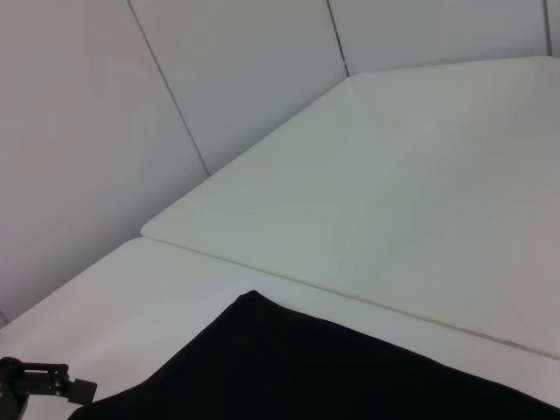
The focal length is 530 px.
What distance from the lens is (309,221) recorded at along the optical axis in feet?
2.178

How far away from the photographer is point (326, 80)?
1.086 meters

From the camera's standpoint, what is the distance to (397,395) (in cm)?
39.3

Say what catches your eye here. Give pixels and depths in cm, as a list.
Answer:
- black shirt (306,367): 44.6 cm

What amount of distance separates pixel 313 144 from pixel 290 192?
15.2 centimetres

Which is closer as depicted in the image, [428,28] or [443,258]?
[443,258]

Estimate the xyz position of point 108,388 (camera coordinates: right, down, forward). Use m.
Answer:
(-0.172, 0.173, 0.520)

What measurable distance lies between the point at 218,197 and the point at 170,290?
0.752ft

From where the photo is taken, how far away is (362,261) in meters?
0.553

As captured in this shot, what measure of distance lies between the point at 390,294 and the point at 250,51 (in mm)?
612

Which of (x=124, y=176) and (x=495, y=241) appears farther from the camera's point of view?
(x=124, y=176)

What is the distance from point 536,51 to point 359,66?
346mm

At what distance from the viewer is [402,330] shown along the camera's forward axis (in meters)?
0.450

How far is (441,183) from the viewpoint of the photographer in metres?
0.632

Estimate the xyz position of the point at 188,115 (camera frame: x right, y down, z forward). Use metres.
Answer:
(-0.165, -0.163, 0.905)

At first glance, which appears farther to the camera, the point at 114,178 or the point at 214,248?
the point at 114,178

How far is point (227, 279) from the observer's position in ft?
2.020

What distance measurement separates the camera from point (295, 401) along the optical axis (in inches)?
16.58
